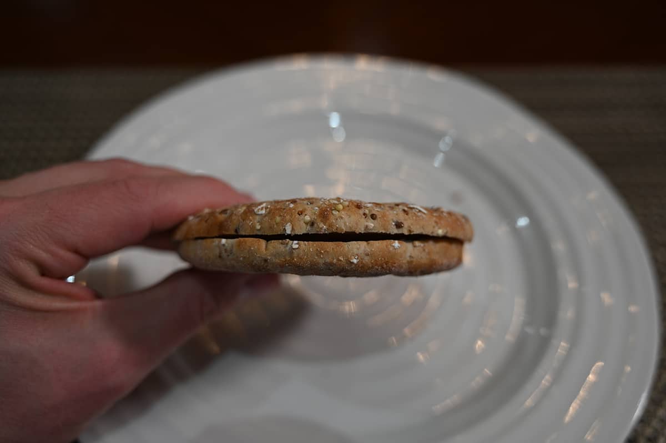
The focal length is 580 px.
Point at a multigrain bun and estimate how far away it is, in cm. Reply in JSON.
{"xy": [326, 237], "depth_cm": 19.3}
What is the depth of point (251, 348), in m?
0.269
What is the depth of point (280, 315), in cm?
27.9
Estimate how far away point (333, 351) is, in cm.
27.0
